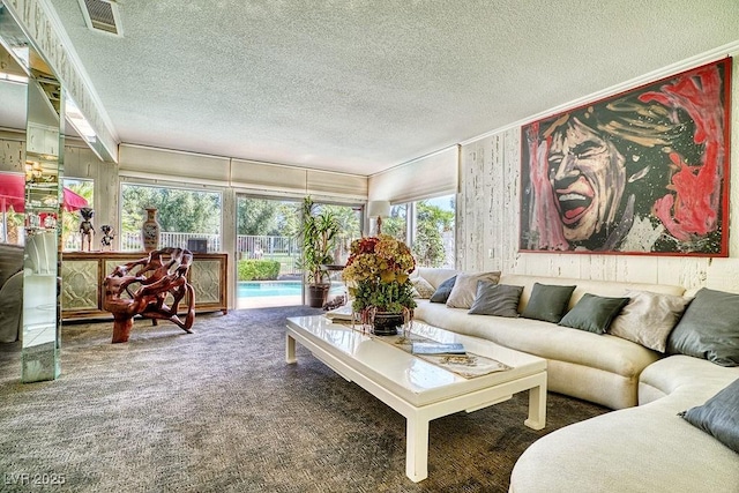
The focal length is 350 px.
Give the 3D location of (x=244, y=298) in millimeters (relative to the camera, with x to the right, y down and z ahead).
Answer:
(-2262, 938, 6309)

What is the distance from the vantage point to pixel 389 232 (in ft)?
21.2

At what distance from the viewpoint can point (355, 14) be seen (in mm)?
2209

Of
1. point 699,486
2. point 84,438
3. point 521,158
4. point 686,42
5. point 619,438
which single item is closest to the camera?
point 699,486

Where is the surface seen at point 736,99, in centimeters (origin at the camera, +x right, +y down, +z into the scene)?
(264, -105, 251)

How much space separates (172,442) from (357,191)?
18.3 feet

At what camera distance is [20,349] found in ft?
11.3

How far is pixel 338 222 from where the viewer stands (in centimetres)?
691

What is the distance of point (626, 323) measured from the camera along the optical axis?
8.22 ft

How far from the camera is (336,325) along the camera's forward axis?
115 inches

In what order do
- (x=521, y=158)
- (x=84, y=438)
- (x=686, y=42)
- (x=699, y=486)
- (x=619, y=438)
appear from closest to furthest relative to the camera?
1. (x=699, y=486)
2. (x=619, y=438)
3. (x=84, y=438)
4. (x=686, y=42)
5. (x=521, y=158)

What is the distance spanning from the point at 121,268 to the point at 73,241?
1.48 metres

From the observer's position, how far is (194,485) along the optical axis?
150cm

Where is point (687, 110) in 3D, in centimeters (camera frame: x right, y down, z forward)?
(249, -106, 273)

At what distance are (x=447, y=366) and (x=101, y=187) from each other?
5.50m

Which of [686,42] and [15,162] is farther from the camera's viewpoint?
[15,162]

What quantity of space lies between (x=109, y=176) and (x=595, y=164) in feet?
20.2

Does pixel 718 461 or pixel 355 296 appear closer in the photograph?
pixel 718 461

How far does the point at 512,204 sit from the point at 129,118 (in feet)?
15.2

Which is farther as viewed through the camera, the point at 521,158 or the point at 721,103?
the point at 521,158

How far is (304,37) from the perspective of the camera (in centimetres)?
246

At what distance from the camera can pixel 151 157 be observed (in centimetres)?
528

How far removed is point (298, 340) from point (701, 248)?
3186 mm
